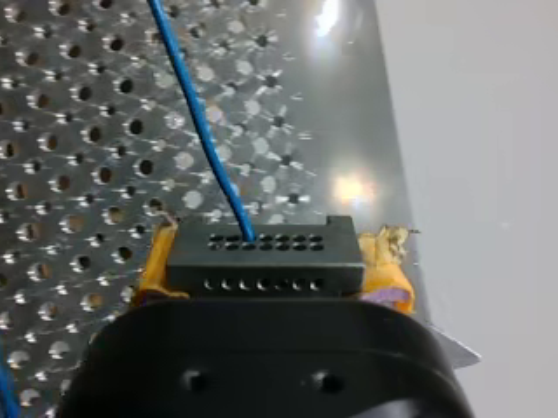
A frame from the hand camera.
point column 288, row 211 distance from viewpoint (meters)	0.288
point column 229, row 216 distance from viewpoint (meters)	0.283
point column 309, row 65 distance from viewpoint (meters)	0.284
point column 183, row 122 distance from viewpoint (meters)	0.274
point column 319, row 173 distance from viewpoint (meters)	0.289
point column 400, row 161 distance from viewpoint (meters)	0.296
